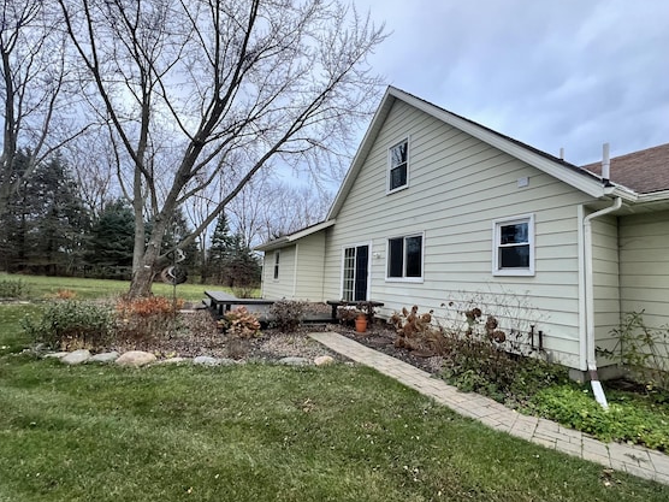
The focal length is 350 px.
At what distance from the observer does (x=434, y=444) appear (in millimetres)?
2948

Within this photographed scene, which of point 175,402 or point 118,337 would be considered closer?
point 175,402

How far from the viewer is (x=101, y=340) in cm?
588

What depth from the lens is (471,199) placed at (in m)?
6.73

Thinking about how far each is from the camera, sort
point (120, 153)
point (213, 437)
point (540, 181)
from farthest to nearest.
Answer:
point (120, 153), point (540, 181), point (213, 437)

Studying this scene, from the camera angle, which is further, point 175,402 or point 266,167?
point 266,167

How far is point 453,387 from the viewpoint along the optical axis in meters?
4.53

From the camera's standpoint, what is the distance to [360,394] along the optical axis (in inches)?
159

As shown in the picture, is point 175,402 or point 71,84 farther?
point 71,84

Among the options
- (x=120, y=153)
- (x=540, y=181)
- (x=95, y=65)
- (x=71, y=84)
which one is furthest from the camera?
(x=120, y=153)

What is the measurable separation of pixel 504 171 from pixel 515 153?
0.48 meters

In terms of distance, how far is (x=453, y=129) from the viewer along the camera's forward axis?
24.1 feet

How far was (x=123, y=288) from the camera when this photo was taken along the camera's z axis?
788 inches

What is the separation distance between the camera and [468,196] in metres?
6.80

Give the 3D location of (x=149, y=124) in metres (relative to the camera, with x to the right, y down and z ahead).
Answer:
(-6.45, -4.42, 12.42)

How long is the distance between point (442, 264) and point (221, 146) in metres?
8.36

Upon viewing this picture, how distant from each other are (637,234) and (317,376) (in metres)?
5.15

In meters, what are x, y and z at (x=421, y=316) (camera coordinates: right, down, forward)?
(1.93, 1.43, 7.51)

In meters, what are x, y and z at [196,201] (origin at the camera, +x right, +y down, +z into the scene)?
(-11.35, -4.07, 29.12)

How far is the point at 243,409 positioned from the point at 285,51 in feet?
35.0

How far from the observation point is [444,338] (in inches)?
234

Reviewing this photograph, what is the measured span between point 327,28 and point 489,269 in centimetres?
894

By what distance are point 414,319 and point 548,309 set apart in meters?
2.57
